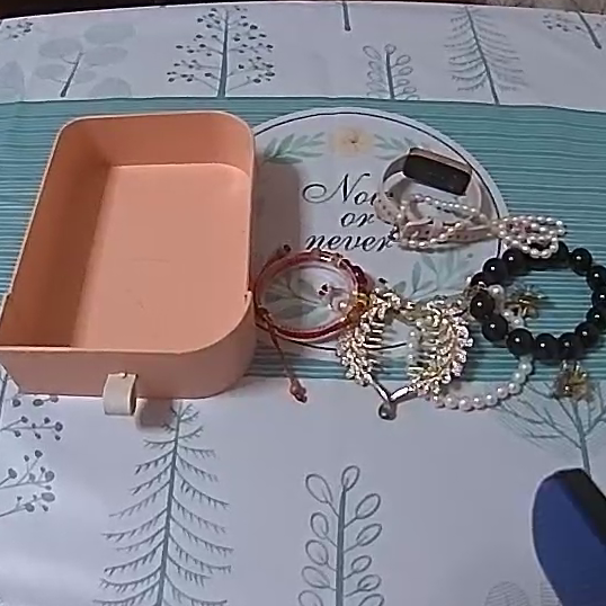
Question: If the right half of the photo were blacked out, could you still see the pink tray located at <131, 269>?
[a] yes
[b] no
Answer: [a]

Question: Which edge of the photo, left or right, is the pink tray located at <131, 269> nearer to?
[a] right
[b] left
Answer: [b]

